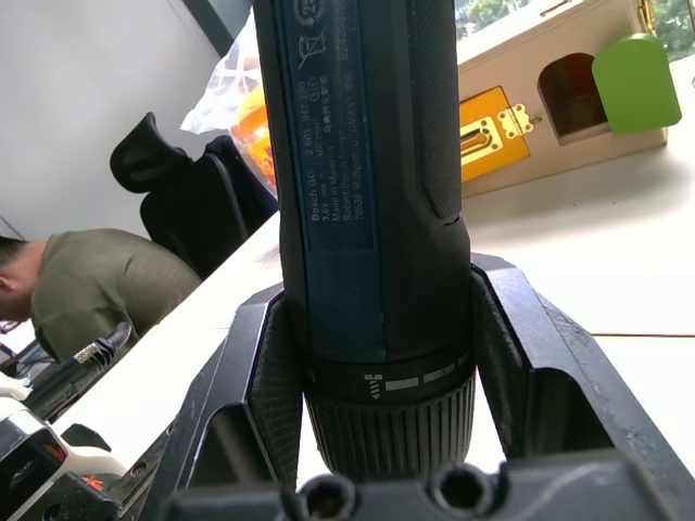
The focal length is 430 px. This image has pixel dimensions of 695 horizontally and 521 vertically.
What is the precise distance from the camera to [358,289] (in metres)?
0.073

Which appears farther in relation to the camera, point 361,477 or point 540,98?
point 540,98

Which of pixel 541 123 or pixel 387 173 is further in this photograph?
pixel 541 123

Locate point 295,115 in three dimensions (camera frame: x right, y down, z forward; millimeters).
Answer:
(-8, -23, 69)

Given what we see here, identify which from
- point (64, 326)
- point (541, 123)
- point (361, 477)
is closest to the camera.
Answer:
point (361, 477)

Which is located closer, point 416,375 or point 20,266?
point 416,375

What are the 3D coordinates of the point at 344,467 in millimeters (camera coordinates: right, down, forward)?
(0, 44, 87)

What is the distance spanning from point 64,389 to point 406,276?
17.0 cm

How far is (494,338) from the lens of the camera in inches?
2.69

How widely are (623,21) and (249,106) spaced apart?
1.467 ft

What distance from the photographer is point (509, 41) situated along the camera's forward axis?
33.0cm

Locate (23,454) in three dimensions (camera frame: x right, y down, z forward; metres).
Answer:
(-0.117, 0.072, 0.152)

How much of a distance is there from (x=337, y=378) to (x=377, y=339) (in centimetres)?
1.2

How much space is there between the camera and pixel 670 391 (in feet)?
0.584

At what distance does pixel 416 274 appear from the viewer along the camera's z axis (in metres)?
0.072

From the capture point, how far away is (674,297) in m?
0.218

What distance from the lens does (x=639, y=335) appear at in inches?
8.20

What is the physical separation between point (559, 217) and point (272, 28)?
31.5 centimetres

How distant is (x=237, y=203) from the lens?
3.550 ft

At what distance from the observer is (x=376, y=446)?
8.2 cm

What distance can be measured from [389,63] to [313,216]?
0.088 ft

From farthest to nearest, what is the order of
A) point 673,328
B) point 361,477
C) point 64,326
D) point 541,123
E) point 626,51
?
point 64,326 > point 541,123 > point 626,51 > point 673,328 > point 361,477

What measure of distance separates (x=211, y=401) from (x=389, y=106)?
5.2 cm
